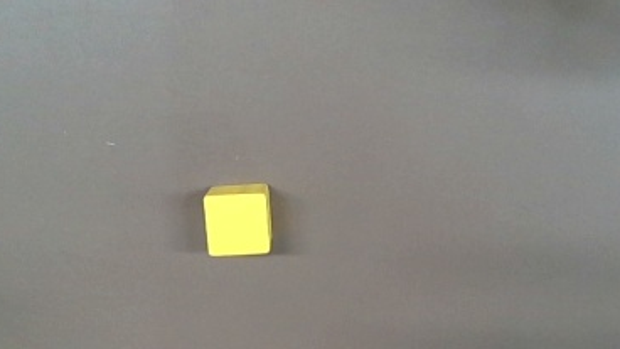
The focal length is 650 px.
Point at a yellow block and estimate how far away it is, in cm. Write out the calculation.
Pixel: (236, 208)
Endpoints: (237, 186), (237, 255)
Apparent size = 255 − 186 = 69 px
Real size ≈ 5.5 cm
Depth = focal length × real size / apparent size = 650 × 5.5 / 69 = 51.8 cm
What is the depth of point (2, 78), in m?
0.543
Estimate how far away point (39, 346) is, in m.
0.603
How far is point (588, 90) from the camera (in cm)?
52.7
